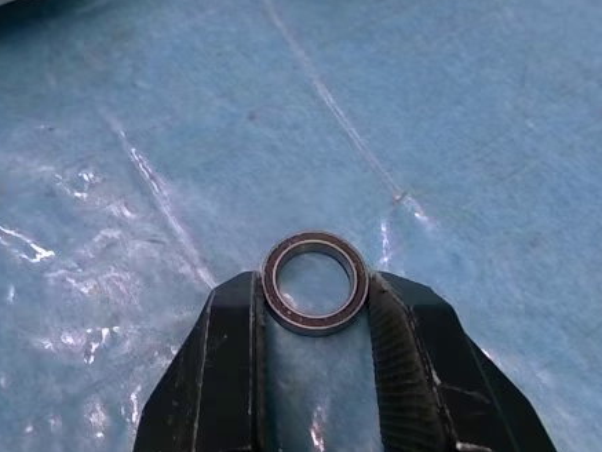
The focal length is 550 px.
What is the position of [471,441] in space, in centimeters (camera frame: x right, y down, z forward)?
(1.9, 2.4, 6.2)

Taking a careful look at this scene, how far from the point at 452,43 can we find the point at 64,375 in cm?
12.4

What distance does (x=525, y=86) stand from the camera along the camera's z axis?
14.3cm

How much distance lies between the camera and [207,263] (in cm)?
11.0

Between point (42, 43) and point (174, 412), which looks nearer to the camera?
point (174, 412)

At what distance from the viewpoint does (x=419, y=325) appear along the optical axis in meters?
0.08

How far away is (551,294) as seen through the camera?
11.4cm

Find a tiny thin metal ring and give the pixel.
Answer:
[314, 280]

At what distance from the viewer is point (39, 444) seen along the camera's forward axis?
9.0 cm

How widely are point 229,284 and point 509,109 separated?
8.8 centimetres

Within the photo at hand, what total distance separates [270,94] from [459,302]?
6.5 centimetres

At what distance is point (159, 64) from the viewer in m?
0.14

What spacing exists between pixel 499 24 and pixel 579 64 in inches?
0.90

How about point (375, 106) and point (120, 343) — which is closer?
point (120, 343)

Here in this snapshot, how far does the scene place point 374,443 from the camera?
0.304 feet

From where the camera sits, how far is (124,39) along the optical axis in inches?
5.44

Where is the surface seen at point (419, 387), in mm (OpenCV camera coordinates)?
(15, 21, 72)

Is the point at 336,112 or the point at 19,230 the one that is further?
the point at 336,112
